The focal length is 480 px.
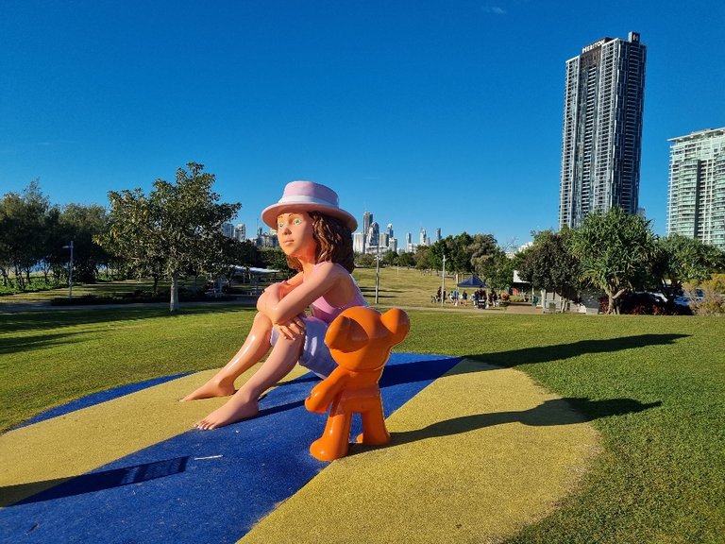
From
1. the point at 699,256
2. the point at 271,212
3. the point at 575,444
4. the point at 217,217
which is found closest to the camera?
the point at 575,444

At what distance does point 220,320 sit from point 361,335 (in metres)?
15.1

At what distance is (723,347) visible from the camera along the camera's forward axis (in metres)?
10.7

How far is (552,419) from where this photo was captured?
597 centimetres

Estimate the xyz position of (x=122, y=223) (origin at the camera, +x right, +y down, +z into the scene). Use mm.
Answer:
(-11597, -2347, 23406)

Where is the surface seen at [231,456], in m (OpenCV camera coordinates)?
(-1.32, 1.87, 4.91)

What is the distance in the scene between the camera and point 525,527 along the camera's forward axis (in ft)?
11.4

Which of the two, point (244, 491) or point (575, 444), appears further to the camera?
point (575, 444)

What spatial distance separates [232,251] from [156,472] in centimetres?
2177

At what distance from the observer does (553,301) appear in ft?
94.2

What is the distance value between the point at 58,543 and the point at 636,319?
17424mm

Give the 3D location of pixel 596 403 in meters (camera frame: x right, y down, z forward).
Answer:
(3.15, 1.78, 6.55)

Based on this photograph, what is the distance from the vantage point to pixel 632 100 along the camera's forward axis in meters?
75.2

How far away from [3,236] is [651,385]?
37.5 metres

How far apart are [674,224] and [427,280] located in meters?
38.0

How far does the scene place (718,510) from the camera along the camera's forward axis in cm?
365

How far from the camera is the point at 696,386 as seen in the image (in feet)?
23.8

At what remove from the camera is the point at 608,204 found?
74312 millimetres

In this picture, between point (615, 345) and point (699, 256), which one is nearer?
point (615, 345)

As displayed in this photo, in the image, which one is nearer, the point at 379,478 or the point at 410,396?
the point at 379,478

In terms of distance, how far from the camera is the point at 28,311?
76.9ft

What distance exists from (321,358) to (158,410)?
2.51m

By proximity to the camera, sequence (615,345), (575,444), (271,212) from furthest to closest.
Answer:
(615,345)
(271,212)
(575,444)
